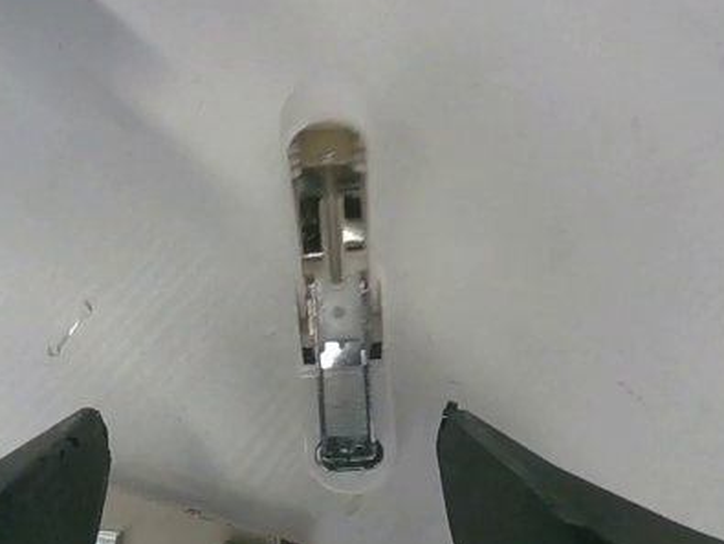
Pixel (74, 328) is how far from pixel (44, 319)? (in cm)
1.0
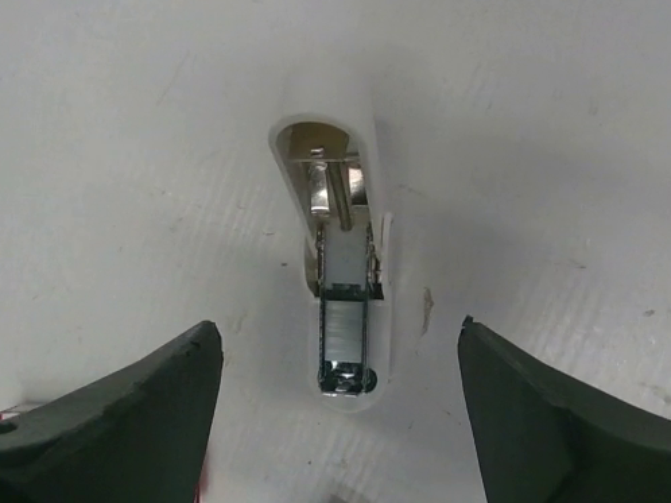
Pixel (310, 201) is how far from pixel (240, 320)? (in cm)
6.1
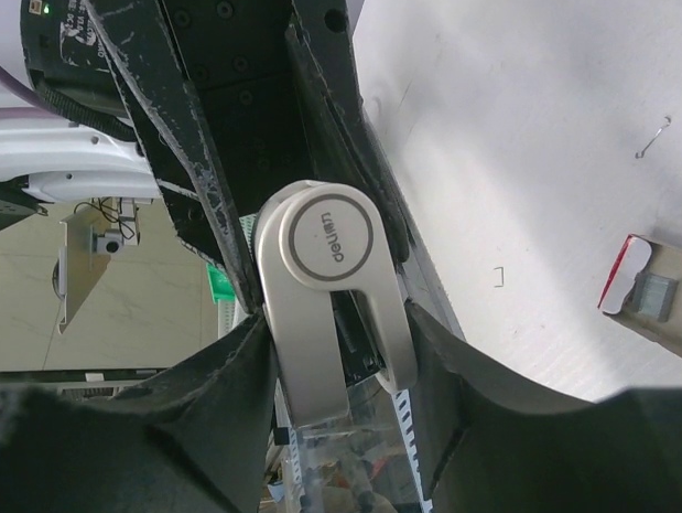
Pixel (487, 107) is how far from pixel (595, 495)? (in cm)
30.4
